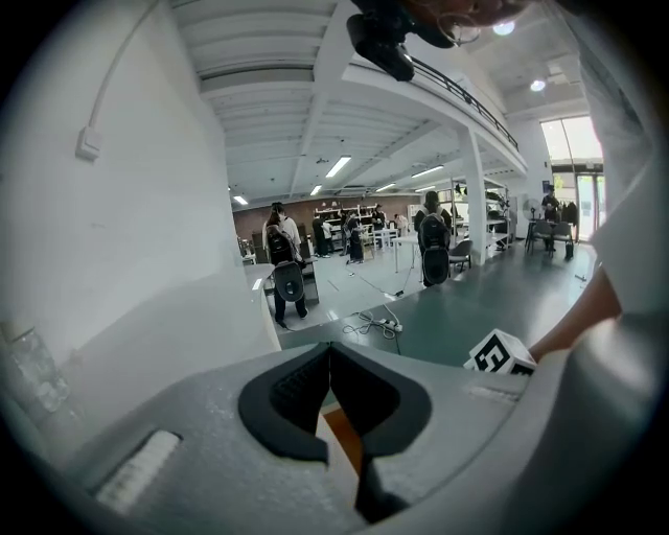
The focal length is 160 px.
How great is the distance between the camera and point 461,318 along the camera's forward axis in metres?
1.170

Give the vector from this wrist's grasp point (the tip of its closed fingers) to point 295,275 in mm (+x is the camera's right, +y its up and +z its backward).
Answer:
(-449, -87, -1765)

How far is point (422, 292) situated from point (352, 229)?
3059mm

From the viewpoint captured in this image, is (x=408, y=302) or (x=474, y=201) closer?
(x=408, y=302)

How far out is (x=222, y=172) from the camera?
5.528 ft

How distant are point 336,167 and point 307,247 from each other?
2.135 metres

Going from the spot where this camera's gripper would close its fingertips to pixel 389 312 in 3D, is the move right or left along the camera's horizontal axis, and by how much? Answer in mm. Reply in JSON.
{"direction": "right", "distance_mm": 583}

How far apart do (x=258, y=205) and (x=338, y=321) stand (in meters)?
4.709

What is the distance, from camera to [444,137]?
2.518 metres

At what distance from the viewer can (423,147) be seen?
3.141m

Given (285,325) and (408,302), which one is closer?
(408,302)

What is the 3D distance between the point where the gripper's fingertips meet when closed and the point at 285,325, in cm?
226.1

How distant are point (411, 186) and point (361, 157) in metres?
2.400

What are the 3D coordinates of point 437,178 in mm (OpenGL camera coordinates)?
(3719, 3022, -4560)

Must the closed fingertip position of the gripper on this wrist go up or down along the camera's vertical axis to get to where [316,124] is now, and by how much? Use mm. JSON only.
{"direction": "up", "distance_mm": 2159}

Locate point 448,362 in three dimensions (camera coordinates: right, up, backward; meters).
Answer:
(0.767, -0.647, -0.796)

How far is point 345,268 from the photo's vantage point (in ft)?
14.499

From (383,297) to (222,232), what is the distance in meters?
2.476

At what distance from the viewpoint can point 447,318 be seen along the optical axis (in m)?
1.226

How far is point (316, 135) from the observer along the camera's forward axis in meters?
2.489

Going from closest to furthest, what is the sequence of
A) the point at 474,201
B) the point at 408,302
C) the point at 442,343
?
the point at 442,343 → the point at 408,302 → the point at 474,201

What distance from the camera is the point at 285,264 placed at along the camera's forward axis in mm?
1816

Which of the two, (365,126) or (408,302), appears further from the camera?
(365,126)

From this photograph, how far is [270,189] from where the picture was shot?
4527 mm

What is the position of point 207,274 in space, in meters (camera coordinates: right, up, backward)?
(-0.995, -0.085, -1.075)

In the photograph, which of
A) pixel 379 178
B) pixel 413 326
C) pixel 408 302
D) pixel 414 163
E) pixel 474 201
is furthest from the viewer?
pixel 379 178

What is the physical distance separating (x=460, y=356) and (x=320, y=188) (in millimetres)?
5087
